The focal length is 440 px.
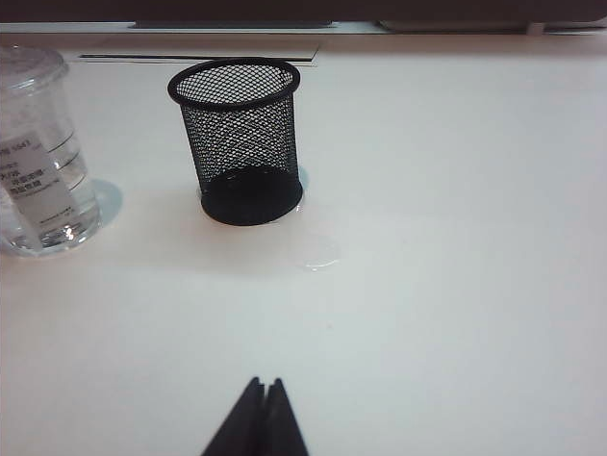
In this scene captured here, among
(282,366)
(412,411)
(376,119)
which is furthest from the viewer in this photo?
(376,119)

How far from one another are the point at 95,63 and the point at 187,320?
56.0cm

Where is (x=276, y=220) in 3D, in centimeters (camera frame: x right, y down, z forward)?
(-2.1, -0.6, 33.9)

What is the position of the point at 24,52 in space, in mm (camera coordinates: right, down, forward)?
(-182, -115, 288)

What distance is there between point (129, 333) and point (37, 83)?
0.512 feet

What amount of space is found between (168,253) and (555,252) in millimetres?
267

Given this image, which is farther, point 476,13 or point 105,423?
point 476,13

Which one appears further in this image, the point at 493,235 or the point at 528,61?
the point at 528,61

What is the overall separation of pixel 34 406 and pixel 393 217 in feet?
0.83

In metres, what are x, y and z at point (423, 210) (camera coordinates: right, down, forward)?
(0.093, -0.014, 0.339)

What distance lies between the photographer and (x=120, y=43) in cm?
74.1

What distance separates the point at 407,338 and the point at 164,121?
1.212 ft

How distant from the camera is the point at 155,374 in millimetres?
238

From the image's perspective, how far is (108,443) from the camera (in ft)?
0.69

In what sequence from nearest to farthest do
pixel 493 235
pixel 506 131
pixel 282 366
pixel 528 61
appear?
pixel 282 366, pixel 493 235, pixel 506 131, pixel 528 61

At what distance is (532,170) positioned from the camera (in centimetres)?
37.4

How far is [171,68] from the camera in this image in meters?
0.63

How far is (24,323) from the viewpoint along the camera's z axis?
0.891 ft

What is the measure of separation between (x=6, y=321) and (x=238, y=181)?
6.67 inches

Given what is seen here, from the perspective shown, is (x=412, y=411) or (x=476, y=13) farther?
(x=476, y=13)

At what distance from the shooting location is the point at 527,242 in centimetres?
30.4

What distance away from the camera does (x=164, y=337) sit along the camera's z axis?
0.846 ft

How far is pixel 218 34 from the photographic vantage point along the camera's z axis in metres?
0.75
